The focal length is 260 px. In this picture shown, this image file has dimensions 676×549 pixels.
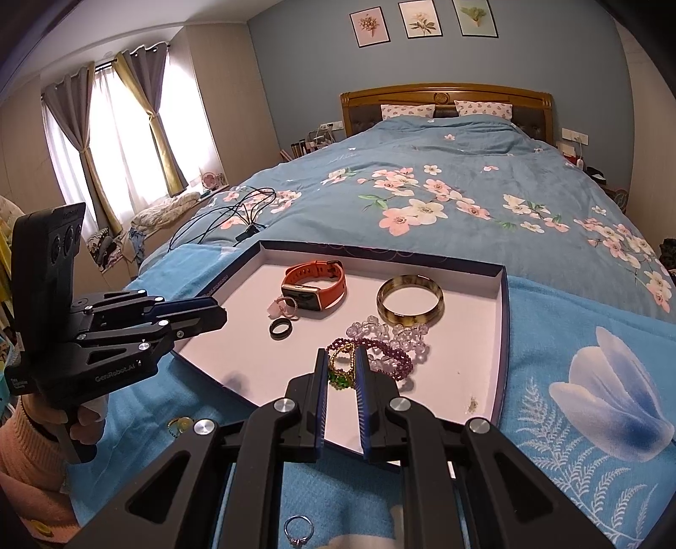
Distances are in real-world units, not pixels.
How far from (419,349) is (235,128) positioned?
2.76 meters

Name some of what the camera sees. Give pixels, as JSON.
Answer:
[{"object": "gold-and-green bracelet", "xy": [340, 372]}, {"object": "silver ring", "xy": [297, 532]}]

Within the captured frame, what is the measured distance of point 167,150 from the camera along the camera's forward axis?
1.78 m

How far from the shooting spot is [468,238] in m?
0.41

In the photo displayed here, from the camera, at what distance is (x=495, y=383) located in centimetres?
14.7

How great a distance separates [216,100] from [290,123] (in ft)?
2.87

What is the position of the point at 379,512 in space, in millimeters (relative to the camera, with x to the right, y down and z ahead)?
(23, 128, 109)

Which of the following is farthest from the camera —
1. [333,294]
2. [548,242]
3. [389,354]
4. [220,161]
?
[220,161]

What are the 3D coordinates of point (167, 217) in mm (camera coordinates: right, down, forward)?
(-1451, -634, 1769)

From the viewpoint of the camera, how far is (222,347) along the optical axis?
0.24 meters

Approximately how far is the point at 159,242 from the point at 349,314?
86.37 inches

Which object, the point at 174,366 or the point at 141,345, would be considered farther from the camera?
the point at 174,366

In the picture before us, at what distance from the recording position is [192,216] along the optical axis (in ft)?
6.51

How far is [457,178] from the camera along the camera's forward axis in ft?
2.30

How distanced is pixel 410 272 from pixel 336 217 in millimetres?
315

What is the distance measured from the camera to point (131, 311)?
0.16m

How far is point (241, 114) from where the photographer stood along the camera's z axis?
2057mm

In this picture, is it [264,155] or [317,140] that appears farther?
[264,155]
